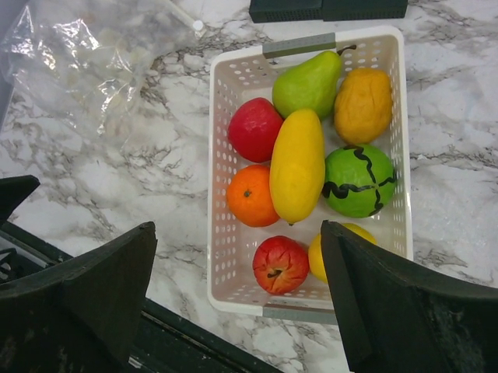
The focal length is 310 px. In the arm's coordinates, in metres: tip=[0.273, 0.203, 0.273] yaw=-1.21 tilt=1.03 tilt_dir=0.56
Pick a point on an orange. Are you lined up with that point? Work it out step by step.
Orange: at (250, 202)
Where the gripper would land if lowered vertically: (312, 227)
Gap right in the picture ≈ -0.058 m
Gap up in the picture ≈ 0.029 m
Picture right, in the arm's axes = (cos(yaw), sin(yaw)) = (cos(-1.21), sin(-1.21)) = (0.353, -0.936)
Picture up, in the arm's axes = (-sin(yaw), cos(yaw)) = (0.936, 0.353)
Move = gap right × picture right + gap up × picture up = -0.058 × (0.353, -0.936) + 0.029 × (0.936, 0.353) = (0.007, 0.065) m
Target = tip + move = (0.273, 0.203) + (0.007, 0.065) = (0.280, 0.268) m
Distance to move = √(0.007² + 0.065²) = 0.065 m
Lined up (within 0.02 m)? 0.065 ≥ 0.02, so no
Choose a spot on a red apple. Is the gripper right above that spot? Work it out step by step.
Red apple: at (281, 266)
Where the gripper would land if lowered vertically: (312, 227)
Gap right in the picture ≈ -0.028 m
Gap up in the picture ≈ -0.042 m
Picture right, in the arm's axes = (cos(yaw), sin(yaw)) = (cos(-1.21), sin(-1.21)) = (0.353, -0.936)
Picture up, in the arm's axes = (-sin(yaw), cos(yaw)) = (0.936, 0.353)
Move = gap right × picture right + gap up × picture up = -0.028 × (0.353, -0.936) + (-0.042) × (0.936, 0.353) = (-0.049, 0.011) m
Target = tip + move = (0.273, 0.203) + (-0.049, 0.011) = (0.224, 0.214) m
Distance to move = √((-0.049)² + 0.011²) = 0.050 m
Lined up (within 0.02 m)? 0.050 ≥ 0.02, so no
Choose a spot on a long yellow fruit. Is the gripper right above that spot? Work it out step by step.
Long yellow fruit: at (298, 158)
Where the gripper would land if lowered vertically: (312, 227)
Gap right in the picture ≈ 0.003 m
Gap up in the picture ≈ 0.067 m
Picture right, in the arm's axes = (cos(yaw), sin(yaw)) = (cos(-1.21), sin(-1.21)) = (0.353, -0.936)
Picture up, in the arm's axes = (-sin(yaw), cos(yaw)) = (0.936, 0.353)
Move = gap right × picture right + gap up × picture up = 0.003 × (0.353, -0.936) + 0.067 × (0.936, 0.353) = (0.064, 0.021) m
Target = tip + move = (0.273, 0.203) + (0.064, 0.021) = (0.337, 0.224) m
Distance to move = √(0.064² + 0.021²) = 0.067 m
Lined up (within 0.02 m)? 0.067 ≥ 0.02, so no
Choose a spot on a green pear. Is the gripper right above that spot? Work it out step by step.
Green pear: at (306, 85)
Where the gripper would land if lowered vertically: (312, 227)
Gap right in the picture ≈ 0.011 m
Gap up in the picture ≈ 0.155 m
Picture right, in the arm's axes = (cos(yaw), sin(yaw)) = (cos(-1.21), sin(-1.21)) = (0.353, -0.936)
Picture up, in the arm's axes = (-sin(yaw), cos(yaw)) = (0.936, 0.353)
Move = gap right × picture right + gap up × picture up = 0.011 × (0.353, -0.936) + 0.155 × (0.936, 0.353) = (0.149, 0.044) m
Target = tip + move = (0.273, 0.203) + (0.149, 0.044) = (0.422, 0.247) m
Distance to move = √(0.149² + 0.044²) = 0.155 m
Lined up (within 0.02 m)? 0.155 ≥ 0.02, so no
